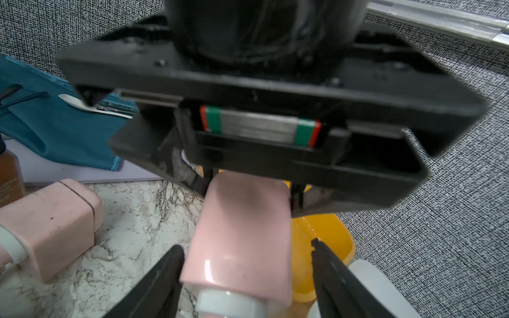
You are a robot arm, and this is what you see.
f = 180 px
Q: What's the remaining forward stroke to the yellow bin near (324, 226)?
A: 23.8 centimeters along the approach axis.
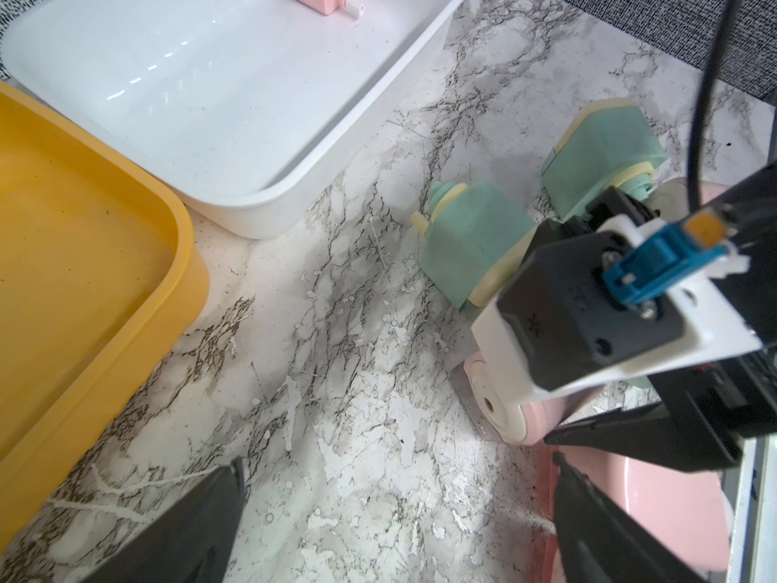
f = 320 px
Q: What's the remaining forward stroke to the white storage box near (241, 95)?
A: 29.5 centimeters along the approach axis.
